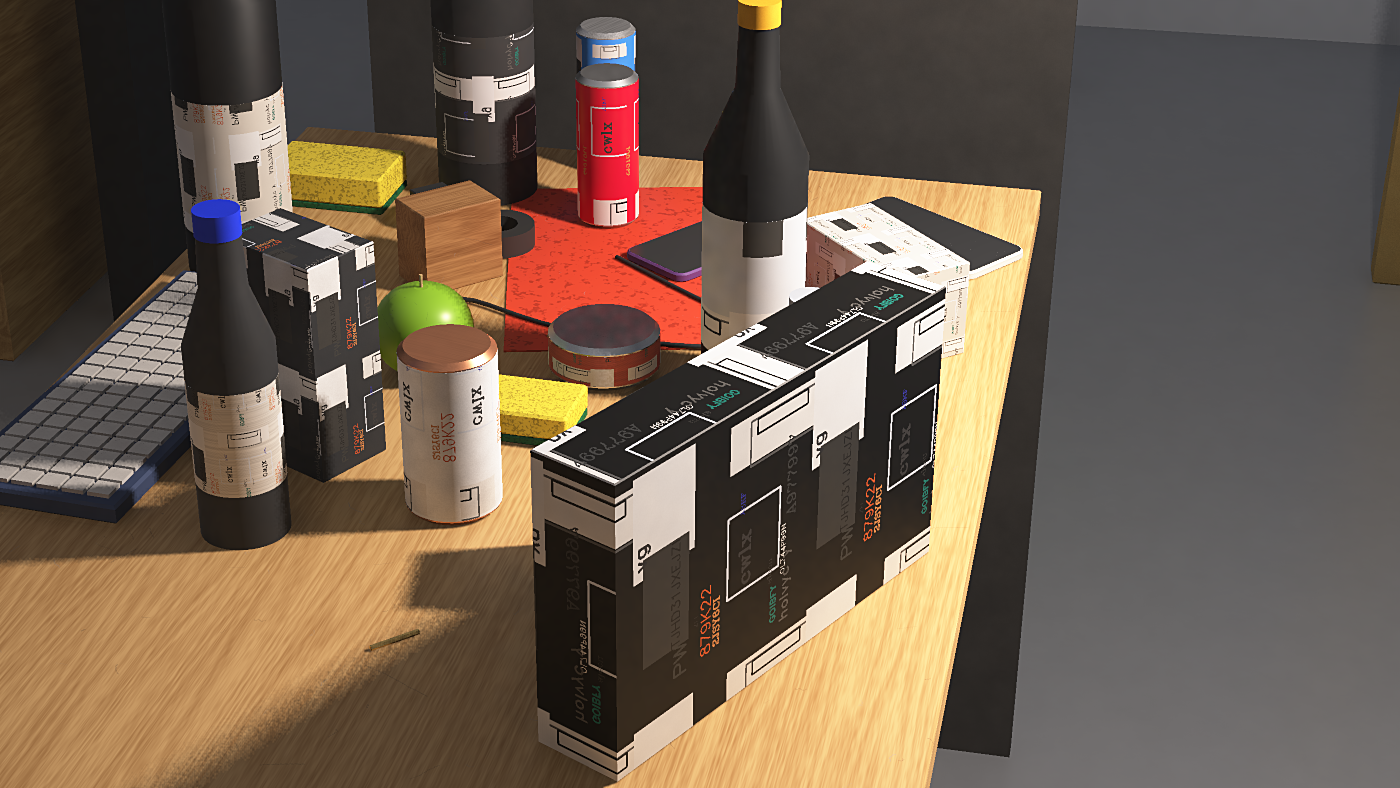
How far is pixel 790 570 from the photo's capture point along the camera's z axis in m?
1.37

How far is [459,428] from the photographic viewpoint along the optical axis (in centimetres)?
149.9

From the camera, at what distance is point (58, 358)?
3.47 meters

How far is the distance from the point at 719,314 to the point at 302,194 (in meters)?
0.51

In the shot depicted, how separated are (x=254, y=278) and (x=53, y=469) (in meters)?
0.19

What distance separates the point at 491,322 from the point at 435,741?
552 millimetres

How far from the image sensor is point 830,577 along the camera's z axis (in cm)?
141.6

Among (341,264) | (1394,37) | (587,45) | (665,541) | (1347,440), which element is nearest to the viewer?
(665,541)

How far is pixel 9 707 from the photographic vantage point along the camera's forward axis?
134.9cm

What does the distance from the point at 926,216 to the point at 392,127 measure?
0.68 meters

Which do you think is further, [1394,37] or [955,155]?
[1394,37]

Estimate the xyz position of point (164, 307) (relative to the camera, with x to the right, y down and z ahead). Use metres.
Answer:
(-0.419, -0.068, 1.791)

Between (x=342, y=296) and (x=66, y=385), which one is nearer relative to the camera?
(x=342, y=296)

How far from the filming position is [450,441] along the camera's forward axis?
150.2cm

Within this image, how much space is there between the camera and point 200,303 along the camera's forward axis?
1.44 m

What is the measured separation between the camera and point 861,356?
1364 mm

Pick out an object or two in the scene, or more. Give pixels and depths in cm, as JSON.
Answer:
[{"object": "sponge", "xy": [345, 177], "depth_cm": 198.8}]

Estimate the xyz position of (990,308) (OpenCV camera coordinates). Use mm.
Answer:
(234, -69, 1843)
